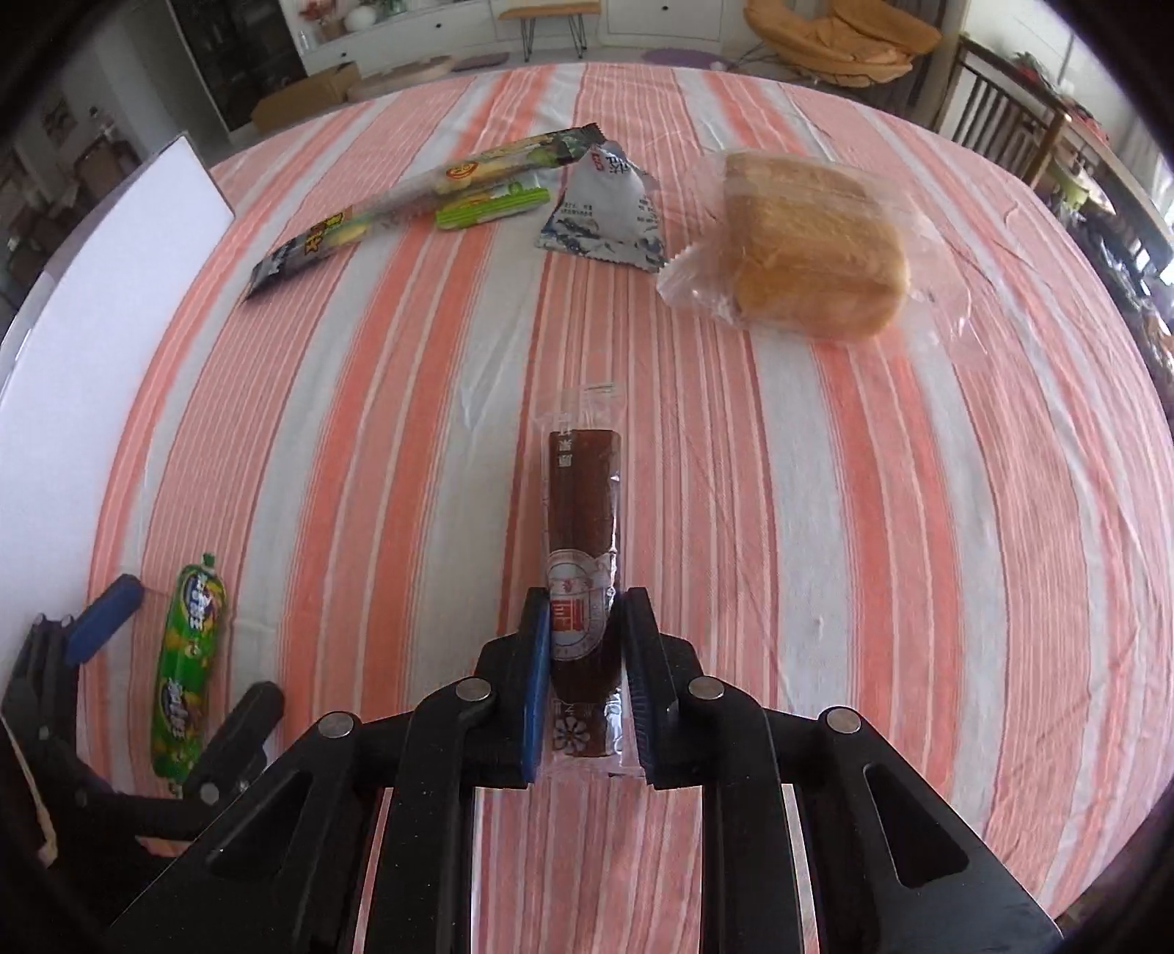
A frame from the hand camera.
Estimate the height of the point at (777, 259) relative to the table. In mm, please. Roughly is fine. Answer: 31 mm
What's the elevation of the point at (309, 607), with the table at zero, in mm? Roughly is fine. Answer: 0 mm
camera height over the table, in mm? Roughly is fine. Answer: 131 mm
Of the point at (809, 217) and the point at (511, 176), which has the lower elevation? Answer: The point at (511, 176)
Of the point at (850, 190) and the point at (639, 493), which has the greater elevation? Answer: The point at (850, 190)
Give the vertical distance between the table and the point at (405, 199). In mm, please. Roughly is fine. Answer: 15 mm
